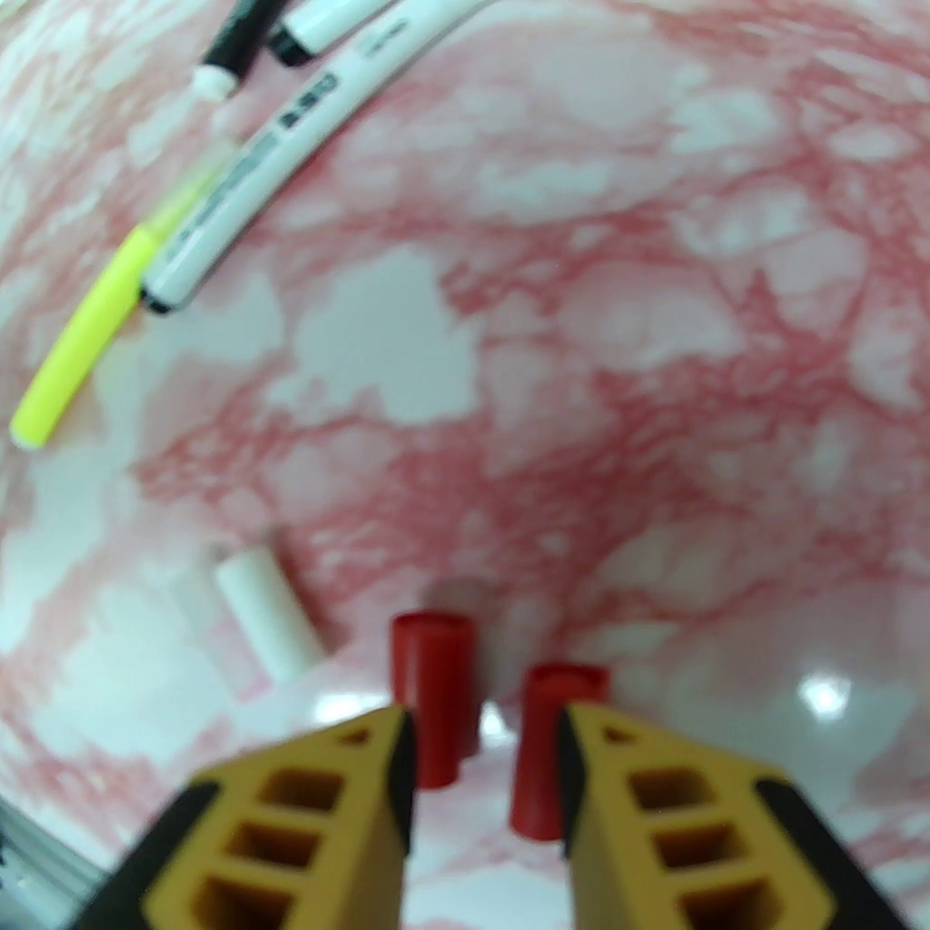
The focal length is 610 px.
1. In image pixels, stepping by dx = x of the red cap located at (432, 647) minus x of the white cap located at (214, 85) moves you which way, left or right?
right
2. In a horizontally flipped copy of this photo, which side would the white cap located at (214, 85) be on compared with the red cap located at (432, 647), right or left?
right
